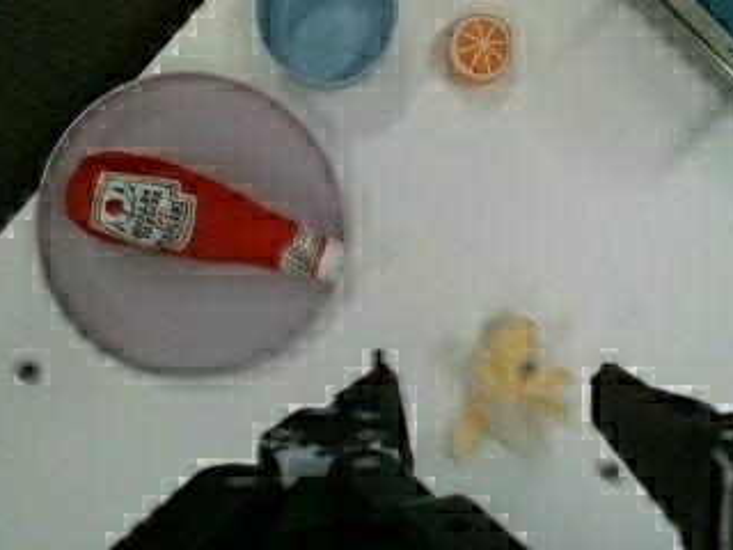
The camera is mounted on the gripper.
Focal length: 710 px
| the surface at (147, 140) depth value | 581mm. |
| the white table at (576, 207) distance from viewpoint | 594mm. |
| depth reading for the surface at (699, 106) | 598mm. |
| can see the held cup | No. |
